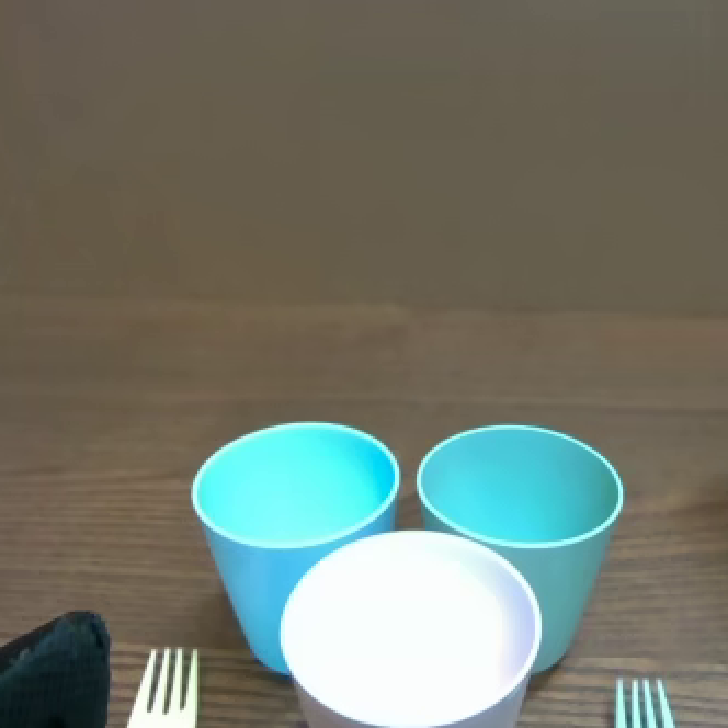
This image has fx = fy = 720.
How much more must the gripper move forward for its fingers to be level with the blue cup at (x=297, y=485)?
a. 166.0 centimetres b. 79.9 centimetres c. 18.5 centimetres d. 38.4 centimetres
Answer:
c
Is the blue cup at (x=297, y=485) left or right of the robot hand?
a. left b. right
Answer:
a
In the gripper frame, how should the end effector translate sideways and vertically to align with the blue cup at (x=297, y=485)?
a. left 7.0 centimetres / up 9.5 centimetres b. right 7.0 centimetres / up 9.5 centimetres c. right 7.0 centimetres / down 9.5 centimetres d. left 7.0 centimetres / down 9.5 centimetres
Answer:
d
